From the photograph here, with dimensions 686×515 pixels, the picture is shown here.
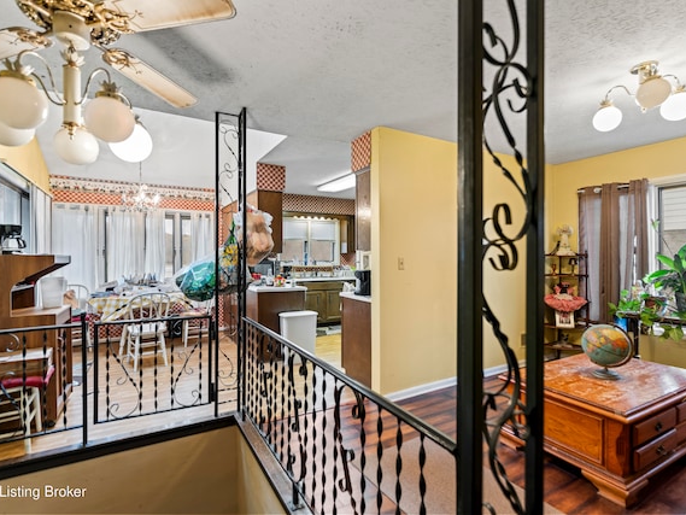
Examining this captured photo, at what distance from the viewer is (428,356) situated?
347 cm

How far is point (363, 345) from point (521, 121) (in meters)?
2.50

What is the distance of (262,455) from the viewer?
87.0 inches

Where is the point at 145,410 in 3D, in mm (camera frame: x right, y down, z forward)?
(-1754, 1358, 3011)

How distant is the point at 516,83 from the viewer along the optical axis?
775 millimetres

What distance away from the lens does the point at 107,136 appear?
129 cm

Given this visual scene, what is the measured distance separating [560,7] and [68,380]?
15.3ft

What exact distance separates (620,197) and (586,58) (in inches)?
97.8

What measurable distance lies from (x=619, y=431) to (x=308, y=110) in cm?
294

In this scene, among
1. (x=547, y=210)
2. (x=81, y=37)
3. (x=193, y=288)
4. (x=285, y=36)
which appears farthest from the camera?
(x=547, y=210)

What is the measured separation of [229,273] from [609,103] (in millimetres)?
2993

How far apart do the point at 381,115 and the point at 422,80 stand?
0.61m

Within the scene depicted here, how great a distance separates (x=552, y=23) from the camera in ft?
5.85

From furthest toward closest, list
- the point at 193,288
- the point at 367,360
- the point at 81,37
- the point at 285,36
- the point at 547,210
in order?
the point at 547,210
the point at 367,360
the point at 193,288
the point at 285,36
the point at 81,37

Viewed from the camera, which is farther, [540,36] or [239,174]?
[239,174]

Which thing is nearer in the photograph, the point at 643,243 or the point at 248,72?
the point at 248,72

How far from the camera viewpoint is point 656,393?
2.12 metres

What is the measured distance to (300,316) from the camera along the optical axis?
166 inches

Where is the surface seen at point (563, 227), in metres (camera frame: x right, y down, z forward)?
(2.70, -0.37, 4.27)

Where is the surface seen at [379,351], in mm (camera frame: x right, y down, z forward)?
(328, 864, 3161)

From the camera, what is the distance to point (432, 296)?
3.51 meters

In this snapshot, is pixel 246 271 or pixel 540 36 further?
pixel 246 271

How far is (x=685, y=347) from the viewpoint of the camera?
11.3 feet
